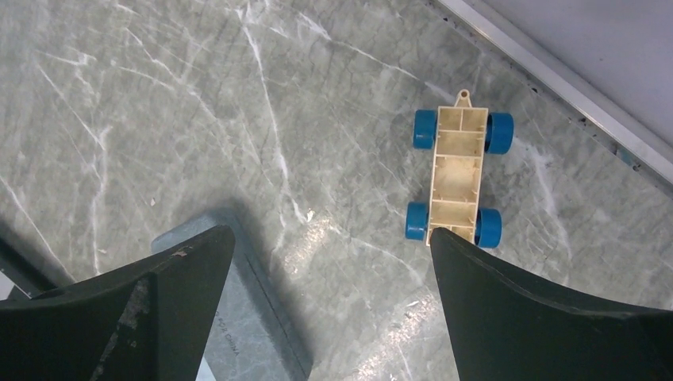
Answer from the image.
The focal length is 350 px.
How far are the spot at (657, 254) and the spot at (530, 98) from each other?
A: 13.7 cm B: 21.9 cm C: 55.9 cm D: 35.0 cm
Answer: A
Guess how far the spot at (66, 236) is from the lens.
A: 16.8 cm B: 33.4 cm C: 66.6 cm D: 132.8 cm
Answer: B
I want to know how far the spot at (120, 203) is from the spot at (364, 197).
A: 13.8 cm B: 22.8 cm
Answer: B
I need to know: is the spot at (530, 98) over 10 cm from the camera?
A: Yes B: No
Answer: A
